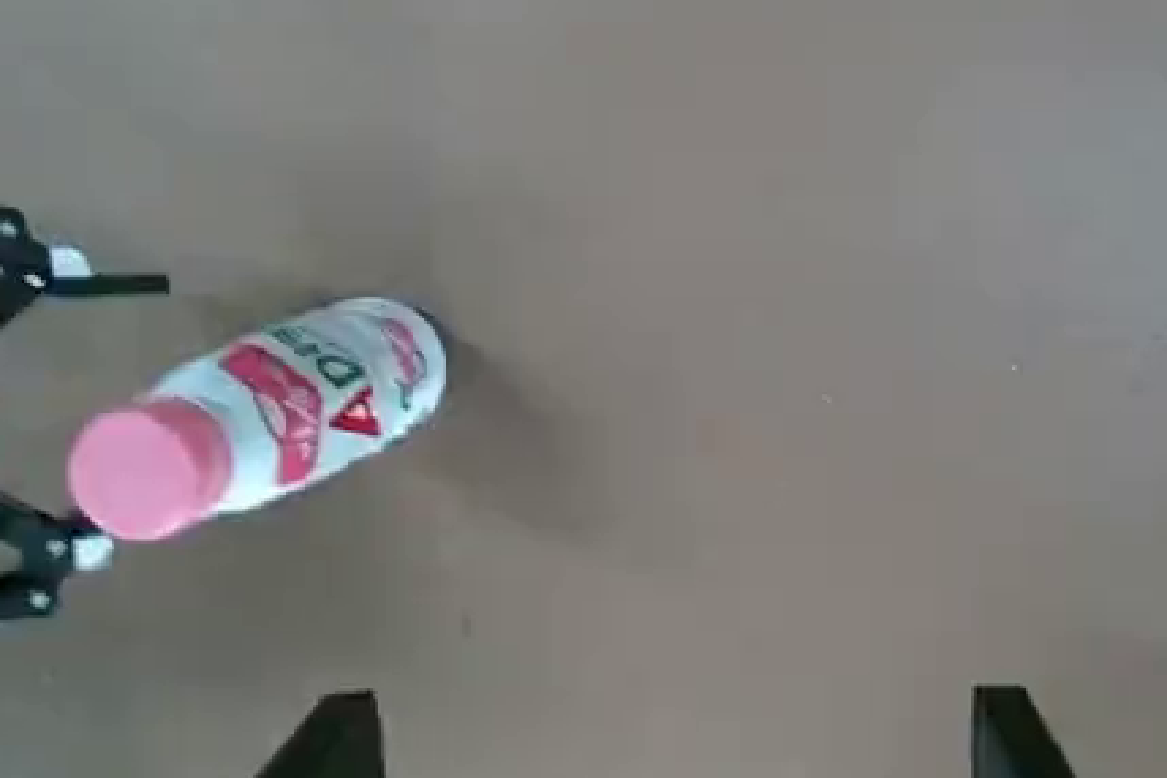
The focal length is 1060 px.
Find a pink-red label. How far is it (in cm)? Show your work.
Position in the image: (289, 406)
Edge pixels: (251, 344), (312, 466)
Span in pixels = sqrt((312 - 251)**2 + (466 - 344)**2) = 136 px
Actual span ~ 4.6 cm
Depth = focal length * actual span / span in pixels = 1060 * 4.6 / 136 = 35.9 cm
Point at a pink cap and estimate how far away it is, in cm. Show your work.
Position in the image: (150, 463)
Edge pixels: (71, 492), (228, 449)
Span in pixels = sqrt((228 - 71)**2 + (492 - 449)**2) = 163 px
Actual span ~ 4.5 cm
Depth = focal length * actual span / span in pixels = 1060 * 4.5 / 163 = 29.3 cm
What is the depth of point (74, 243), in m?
0.499
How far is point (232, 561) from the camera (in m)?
0.517
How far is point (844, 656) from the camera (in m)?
0.514
